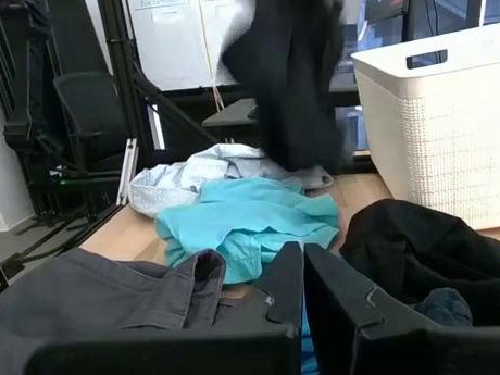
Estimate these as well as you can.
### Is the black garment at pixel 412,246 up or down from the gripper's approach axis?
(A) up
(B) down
B

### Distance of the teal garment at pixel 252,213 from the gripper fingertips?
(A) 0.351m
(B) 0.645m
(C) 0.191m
A

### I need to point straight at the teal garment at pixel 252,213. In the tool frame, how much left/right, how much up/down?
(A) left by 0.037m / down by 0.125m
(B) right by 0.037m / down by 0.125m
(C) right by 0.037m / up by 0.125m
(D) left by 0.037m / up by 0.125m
A

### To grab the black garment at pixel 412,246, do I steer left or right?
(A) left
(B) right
B

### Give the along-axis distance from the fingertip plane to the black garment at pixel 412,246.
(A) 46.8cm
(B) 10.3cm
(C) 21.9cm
C

